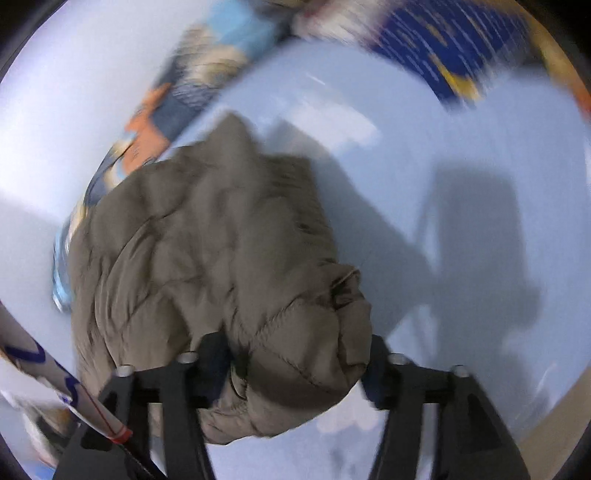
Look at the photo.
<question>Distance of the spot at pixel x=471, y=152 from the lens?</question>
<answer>Around 15.8 centimetres.</answer>
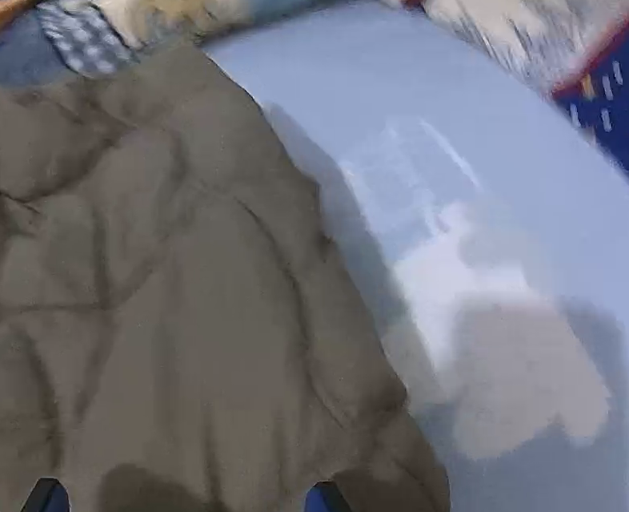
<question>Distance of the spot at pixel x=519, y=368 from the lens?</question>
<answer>Around 20.9 centimetres.</answer>
